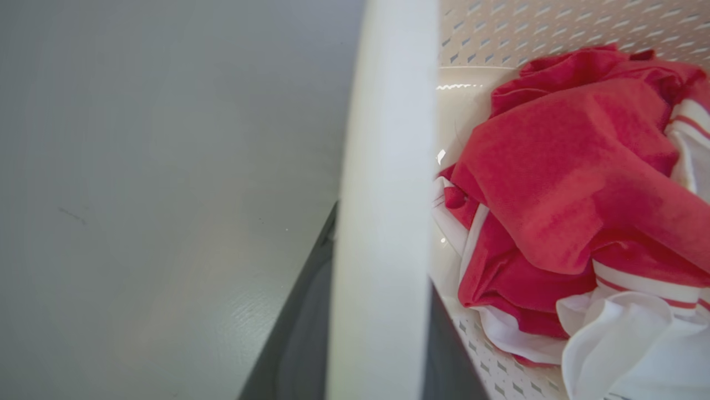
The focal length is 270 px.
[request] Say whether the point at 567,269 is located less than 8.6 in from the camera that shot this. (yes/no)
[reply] yes
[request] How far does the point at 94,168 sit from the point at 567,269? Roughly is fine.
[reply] 12 in
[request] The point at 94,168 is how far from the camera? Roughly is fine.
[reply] 7 in
